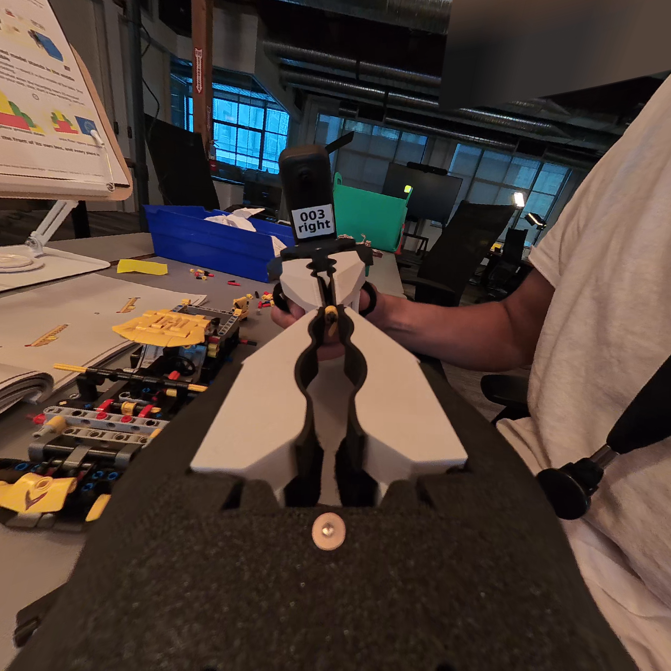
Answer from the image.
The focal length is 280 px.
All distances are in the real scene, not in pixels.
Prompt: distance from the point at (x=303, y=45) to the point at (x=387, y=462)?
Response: ~650.3 centimetres

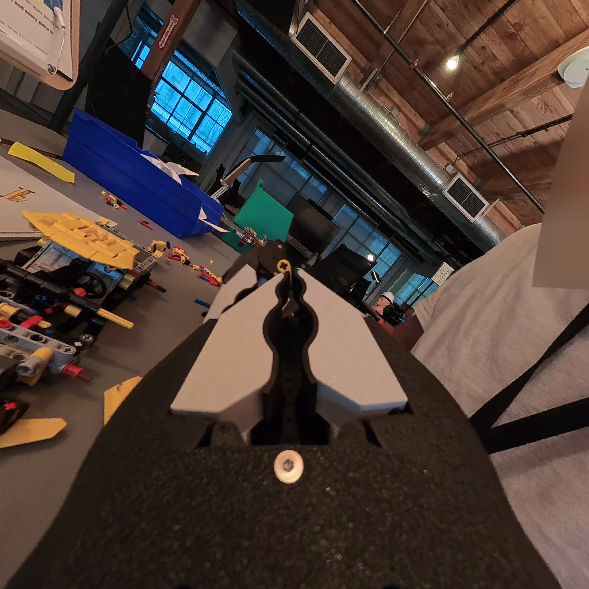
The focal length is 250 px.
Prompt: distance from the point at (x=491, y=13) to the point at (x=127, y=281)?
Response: ~370.2 centimetres

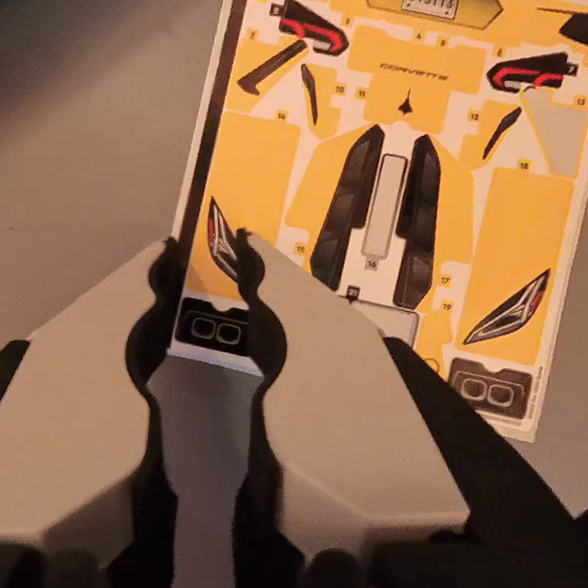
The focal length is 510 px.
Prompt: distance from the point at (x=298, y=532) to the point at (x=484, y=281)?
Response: ~11.3 centimetres

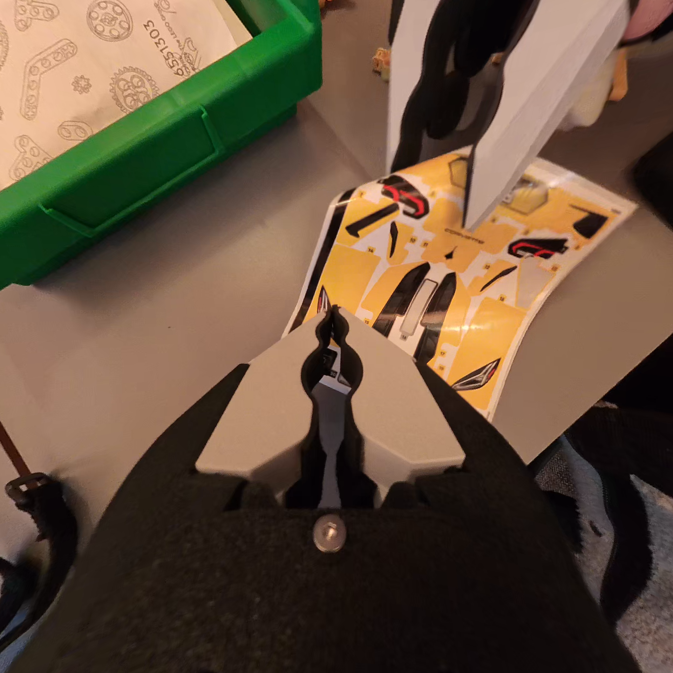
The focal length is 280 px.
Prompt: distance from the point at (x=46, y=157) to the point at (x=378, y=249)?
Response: ~15.9 centimetres

